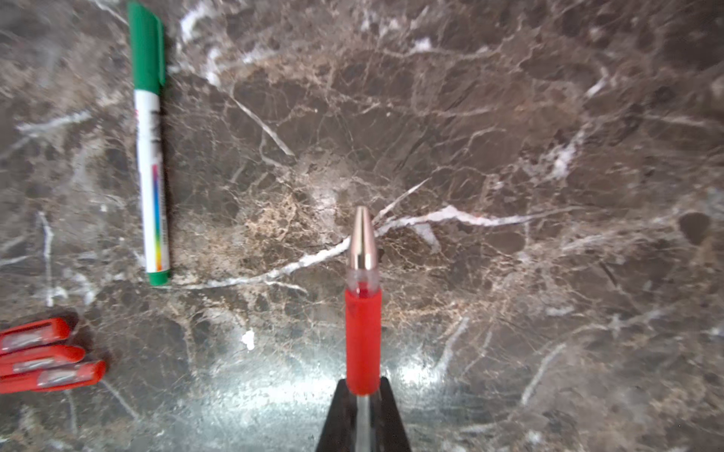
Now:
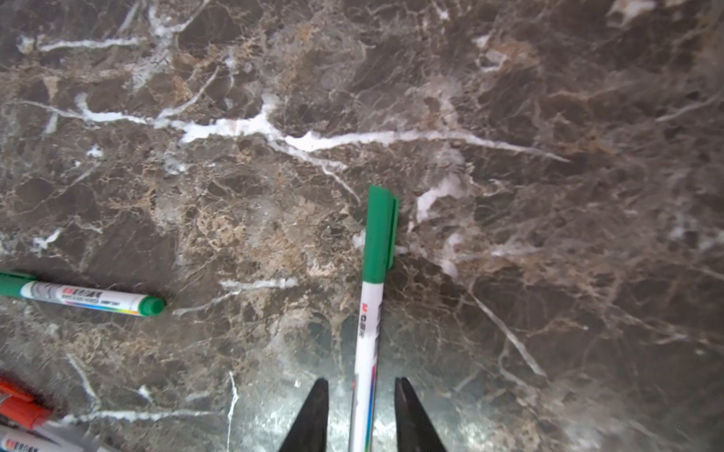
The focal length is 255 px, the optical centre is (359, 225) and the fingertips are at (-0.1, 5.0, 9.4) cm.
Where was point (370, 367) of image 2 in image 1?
[151, 165]
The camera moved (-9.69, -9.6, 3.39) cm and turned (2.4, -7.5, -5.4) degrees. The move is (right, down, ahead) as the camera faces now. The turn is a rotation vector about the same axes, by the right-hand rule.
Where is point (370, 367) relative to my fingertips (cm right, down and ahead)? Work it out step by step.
Same point in image 1: (151, 165)
Lens distortion: small
Corrected for the turn = (151, 165) rotated by (-2.4, 7.5, 5.4) degrees = (208, 165)
Shift in y = 165 − 367 = -202 px
Pixels from centre = 165 − 225 = -60 px
Depth = (focal length × move down − pixels from centre × move ahead) / shift = (255 × (-9.6) − (-60) × 3.39) / (-202) = (-2448 − (-203.4)) / (-202) = -2244.6 / (-202) = 11.1 cm
Right of the camera ≈ 0.5 cm
Down from the camera ≈ 5.8 cm
From the fingertips = (right, down, depth) − fingertips = (0.5, 5.8, 11.1) − (-0.1, 5.0, 9.4) = (0.6, 0.8, 1.7) cm
Between the fingers? maybe
